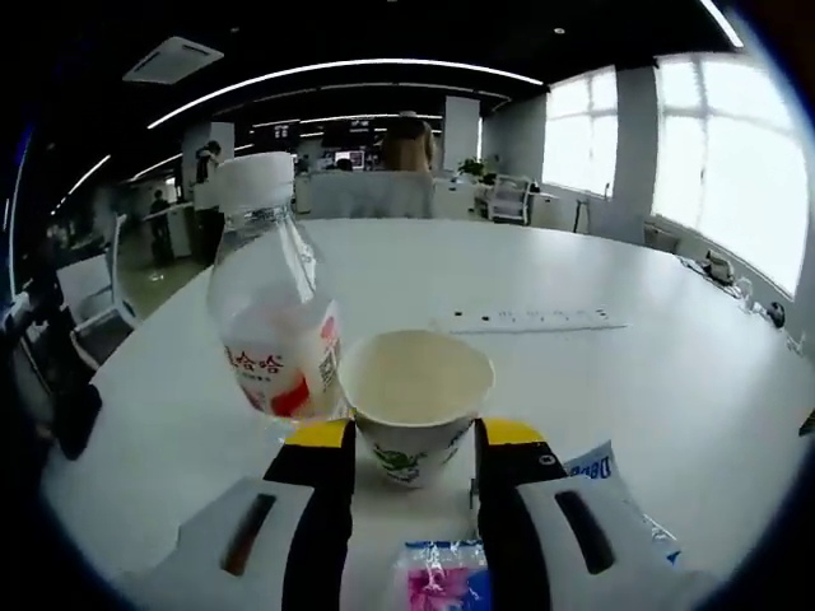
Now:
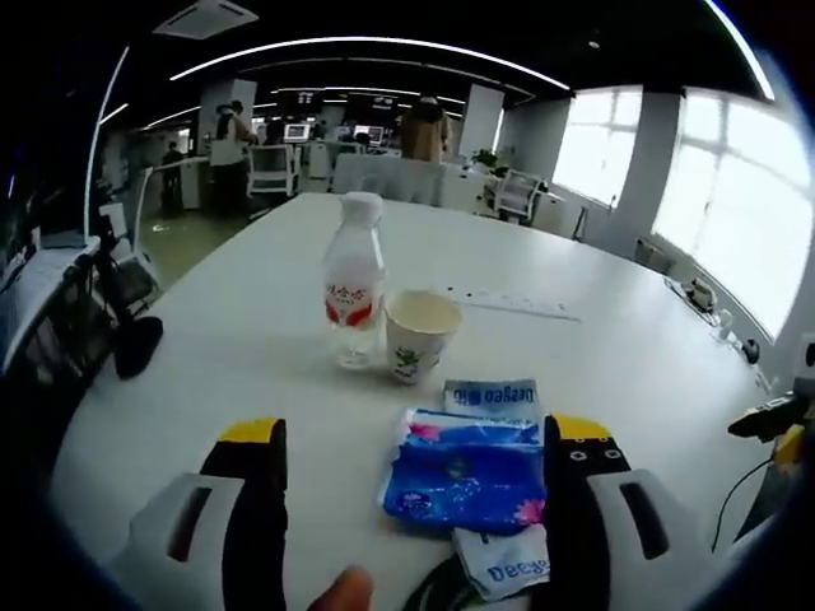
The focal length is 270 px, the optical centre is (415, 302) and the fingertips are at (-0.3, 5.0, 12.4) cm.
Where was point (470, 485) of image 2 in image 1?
out of view
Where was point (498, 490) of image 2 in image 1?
out of view
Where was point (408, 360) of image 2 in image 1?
[399, 464]
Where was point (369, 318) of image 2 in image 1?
[313, 403]
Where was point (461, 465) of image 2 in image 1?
out of view
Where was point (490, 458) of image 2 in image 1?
out of view
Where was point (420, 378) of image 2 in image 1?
[429, 479]
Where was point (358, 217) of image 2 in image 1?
[239, 196]
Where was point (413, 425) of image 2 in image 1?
[416, 575]
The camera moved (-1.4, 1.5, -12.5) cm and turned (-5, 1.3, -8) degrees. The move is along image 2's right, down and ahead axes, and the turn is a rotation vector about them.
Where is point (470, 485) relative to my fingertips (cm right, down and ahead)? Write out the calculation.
Match in image 1: out of view, so can't triangulate
Depth ≈ 15.8 cm
Right of the camera ≈ 4.0 cm
Down from the camera ≈ 13.1 cm
Offset = (right, down, depth) − fingertips = (4.0, 13.1, 15.8) − (-0.3, 5.0, 12.4) = (4.3, 8.1, 3.4) cm
Is that point where the fingertips would close? no
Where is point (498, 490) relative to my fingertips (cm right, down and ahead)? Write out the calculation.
Match in image 1: out of view, so can't triangulate
Depth ≈ 15.5 cm
Right of the camera ≈ 6.1 cm
Down from the camera ≈ 13.8 cm
Offset = (right, down, depth) − fingertips = (6.1, 13.8, 15.5) − (-0.3, 5.0, 12.4) = (6.4, 8.8, 3.1) cm
Is that point where the fingertips would close? no
